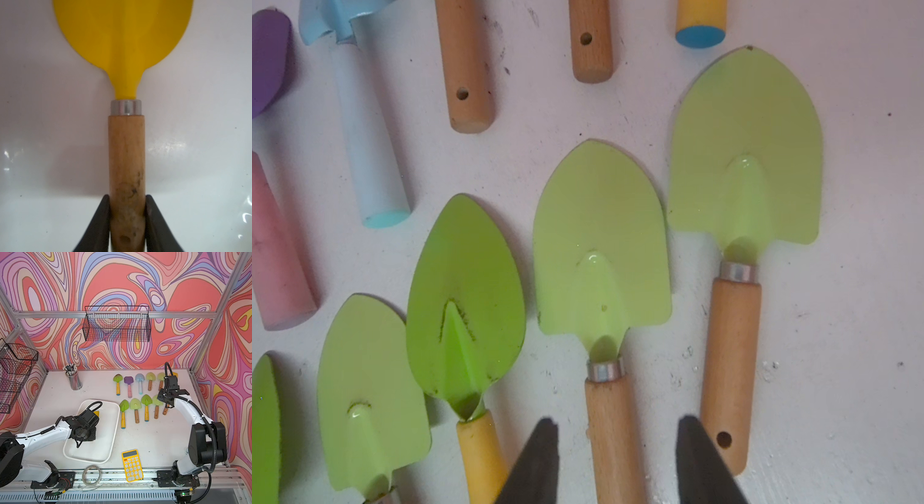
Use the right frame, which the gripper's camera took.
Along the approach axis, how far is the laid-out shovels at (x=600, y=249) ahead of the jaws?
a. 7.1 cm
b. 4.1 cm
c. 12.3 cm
c.
